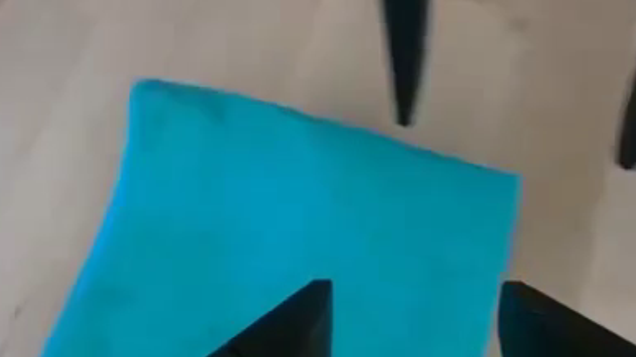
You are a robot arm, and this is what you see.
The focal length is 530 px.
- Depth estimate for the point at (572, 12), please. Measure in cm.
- 24.0 centimetres from the camera.
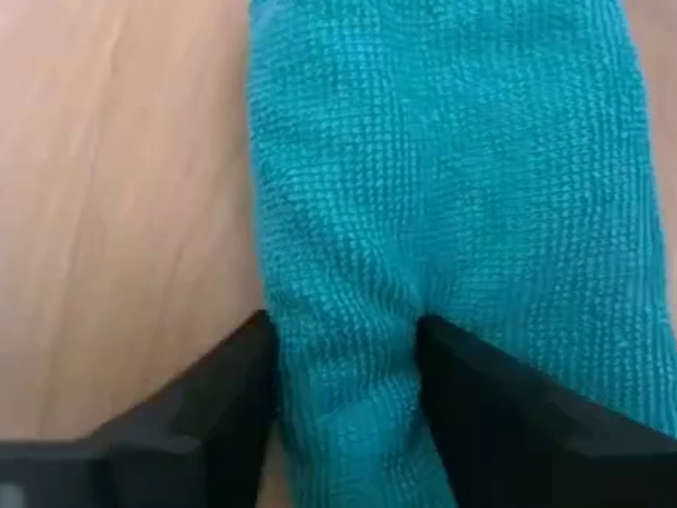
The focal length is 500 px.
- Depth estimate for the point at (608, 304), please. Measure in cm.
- 9.5 centimetres from the camera.
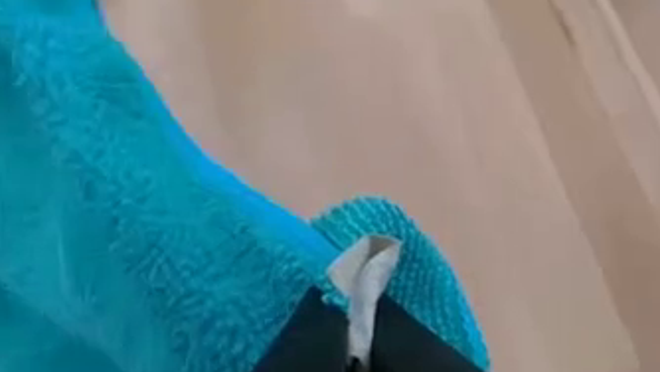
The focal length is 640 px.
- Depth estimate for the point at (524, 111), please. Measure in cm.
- 40.7 centimetres from the camera.
